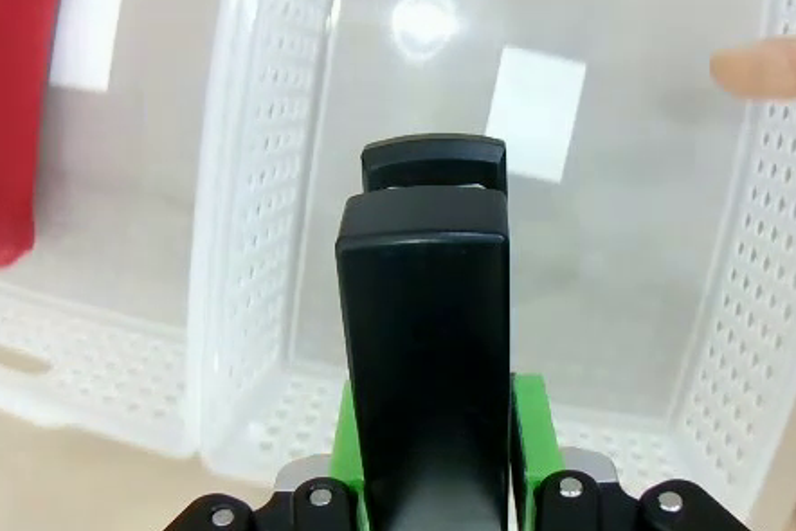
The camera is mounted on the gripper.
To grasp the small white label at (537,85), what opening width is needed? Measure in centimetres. around 3 centimetres
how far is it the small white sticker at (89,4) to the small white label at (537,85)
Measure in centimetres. around 21 centimetres
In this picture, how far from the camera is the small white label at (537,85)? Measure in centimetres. around 26 centimetres
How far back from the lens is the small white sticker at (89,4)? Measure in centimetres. around 26 centimetres
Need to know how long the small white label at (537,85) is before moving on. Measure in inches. around 2 inches
